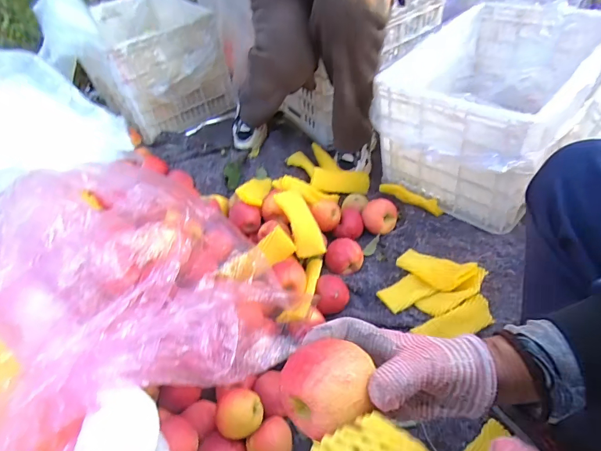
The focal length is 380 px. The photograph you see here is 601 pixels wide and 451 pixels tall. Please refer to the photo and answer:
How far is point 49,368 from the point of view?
399 mm

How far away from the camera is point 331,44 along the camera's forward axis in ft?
2.517

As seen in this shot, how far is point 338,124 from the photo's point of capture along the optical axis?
3.314 ft

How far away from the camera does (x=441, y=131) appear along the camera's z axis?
0.839 m

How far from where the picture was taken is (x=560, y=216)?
1.378ft

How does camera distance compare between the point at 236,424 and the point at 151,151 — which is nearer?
the point at 236,424

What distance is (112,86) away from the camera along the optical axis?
1.150m

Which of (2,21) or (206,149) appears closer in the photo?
(206,149)

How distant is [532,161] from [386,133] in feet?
1.030

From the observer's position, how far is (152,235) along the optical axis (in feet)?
1.657

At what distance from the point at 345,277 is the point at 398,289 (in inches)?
4.48

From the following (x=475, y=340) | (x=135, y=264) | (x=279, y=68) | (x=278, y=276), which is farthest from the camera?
(x=279, y=68)

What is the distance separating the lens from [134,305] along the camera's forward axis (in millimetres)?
490

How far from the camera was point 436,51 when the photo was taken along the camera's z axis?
121.6 centimetres

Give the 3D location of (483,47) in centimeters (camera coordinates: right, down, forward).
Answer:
(57.9, -56.3, 121.7)

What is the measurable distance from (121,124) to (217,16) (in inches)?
16.50

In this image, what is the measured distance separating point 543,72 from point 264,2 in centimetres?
79.9

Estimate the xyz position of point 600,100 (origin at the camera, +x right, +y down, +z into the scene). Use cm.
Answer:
(55.1, -23.1, 70.7)

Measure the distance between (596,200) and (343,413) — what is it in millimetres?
351

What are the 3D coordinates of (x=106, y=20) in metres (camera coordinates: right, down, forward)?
(-0.692, -0.732, 1.367)

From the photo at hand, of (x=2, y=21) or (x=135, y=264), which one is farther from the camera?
(x=2, y=21)

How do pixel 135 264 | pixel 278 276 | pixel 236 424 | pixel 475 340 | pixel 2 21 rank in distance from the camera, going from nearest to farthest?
1. pixel 475 340
2. pixel 135 264
3. pixel 236 424
4. pixel 278 276
5. pixel 2 21

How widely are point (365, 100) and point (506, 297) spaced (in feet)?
1.783
